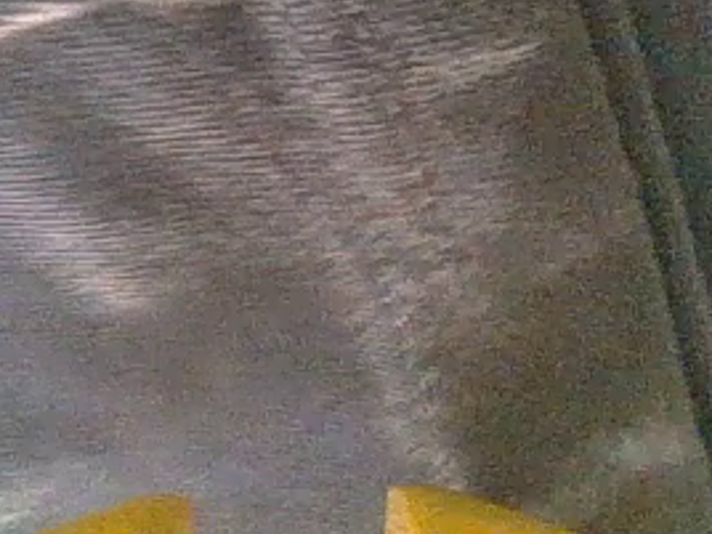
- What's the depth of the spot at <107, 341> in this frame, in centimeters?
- Approx. 10.6 centimeters.
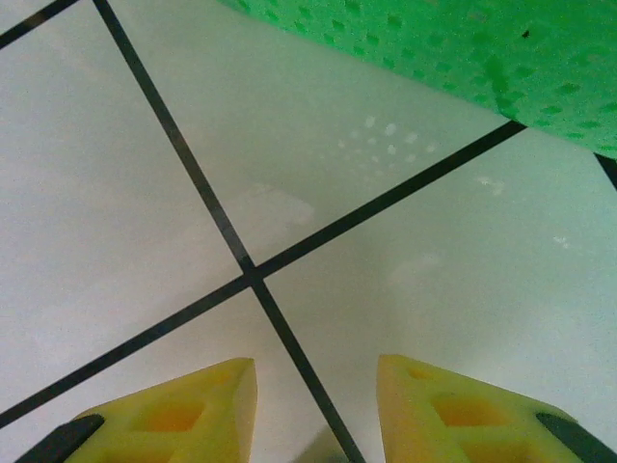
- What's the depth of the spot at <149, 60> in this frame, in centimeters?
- Approx. 11.1 centimeters.
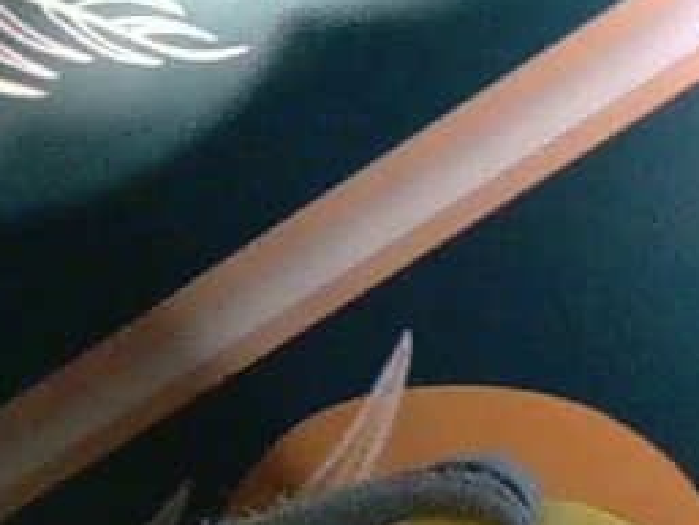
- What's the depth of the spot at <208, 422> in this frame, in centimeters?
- Approx. 46.8 centimeters.
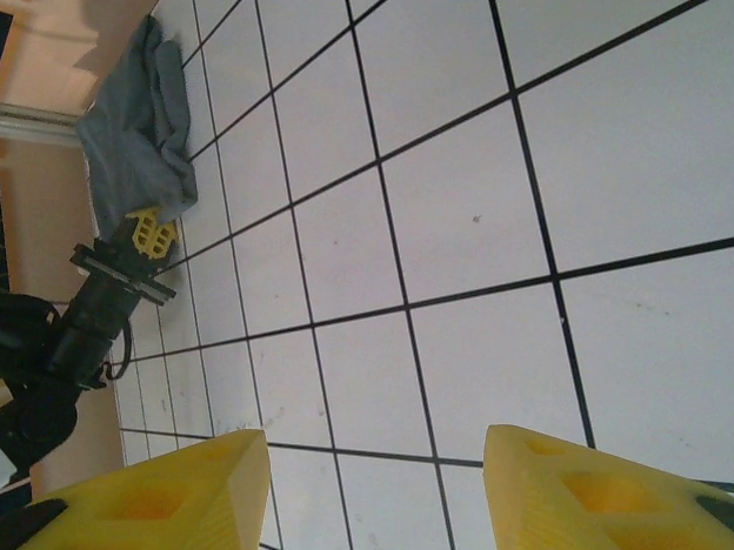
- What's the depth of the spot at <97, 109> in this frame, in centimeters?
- Approx. 62.3 centimeters.
